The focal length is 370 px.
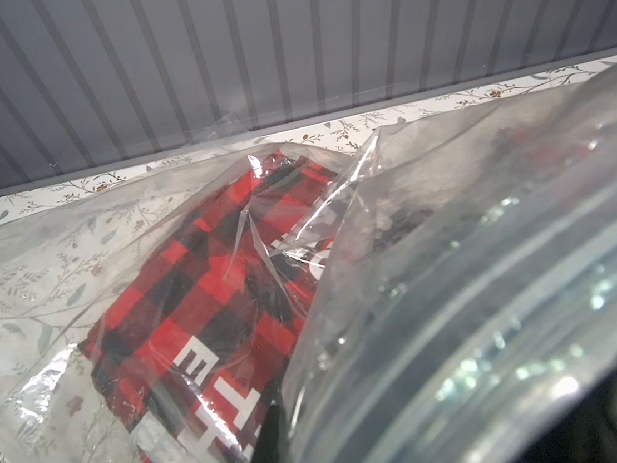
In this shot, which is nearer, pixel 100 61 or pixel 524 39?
pixel 100 61

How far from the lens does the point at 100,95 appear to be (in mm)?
500

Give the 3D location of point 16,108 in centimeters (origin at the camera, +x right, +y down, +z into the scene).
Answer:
(-40.6, -16.1, 48.6)

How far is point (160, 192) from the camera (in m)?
0.509

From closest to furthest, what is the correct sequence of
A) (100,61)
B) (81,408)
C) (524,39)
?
(81,408) → (100,61) → (524,39)

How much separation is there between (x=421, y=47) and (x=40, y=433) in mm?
634

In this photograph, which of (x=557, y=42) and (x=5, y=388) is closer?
(x=5, y=388)

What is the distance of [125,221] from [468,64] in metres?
0.558

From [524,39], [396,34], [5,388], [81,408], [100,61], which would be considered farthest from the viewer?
[524,39]

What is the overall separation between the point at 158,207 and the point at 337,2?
34.9 cm

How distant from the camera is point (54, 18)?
420 mm

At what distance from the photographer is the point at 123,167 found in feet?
1.781

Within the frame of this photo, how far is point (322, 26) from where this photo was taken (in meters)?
0.499

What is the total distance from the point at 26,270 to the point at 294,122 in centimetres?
41.8

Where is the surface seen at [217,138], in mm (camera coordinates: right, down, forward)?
(-145, -139, 576)

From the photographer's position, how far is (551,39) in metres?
0.596

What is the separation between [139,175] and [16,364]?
10.43 inches

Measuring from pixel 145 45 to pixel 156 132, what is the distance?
0.423ft

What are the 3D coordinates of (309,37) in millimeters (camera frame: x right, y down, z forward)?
(0, -252, 505)

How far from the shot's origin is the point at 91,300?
0.408 meters

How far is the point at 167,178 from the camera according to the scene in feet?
1.716

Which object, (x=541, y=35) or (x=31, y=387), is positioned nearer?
(x=31, y=387)

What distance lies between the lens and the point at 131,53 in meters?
0.467
